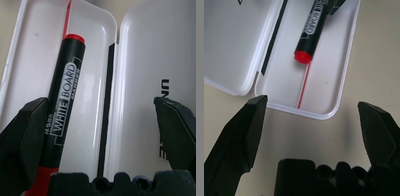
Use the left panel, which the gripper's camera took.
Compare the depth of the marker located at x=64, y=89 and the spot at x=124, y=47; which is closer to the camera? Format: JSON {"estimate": "marker located at x=64, y=89"}
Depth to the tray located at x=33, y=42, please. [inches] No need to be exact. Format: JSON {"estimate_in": 6}
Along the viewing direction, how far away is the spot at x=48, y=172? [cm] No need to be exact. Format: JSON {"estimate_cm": 11}
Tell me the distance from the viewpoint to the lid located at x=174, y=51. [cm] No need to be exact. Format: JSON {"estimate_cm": 13}
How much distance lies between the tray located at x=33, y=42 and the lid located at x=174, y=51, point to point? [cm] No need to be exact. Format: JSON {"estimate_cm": 11}
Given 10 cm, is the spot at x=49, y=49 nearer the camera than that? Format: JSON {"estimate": false}
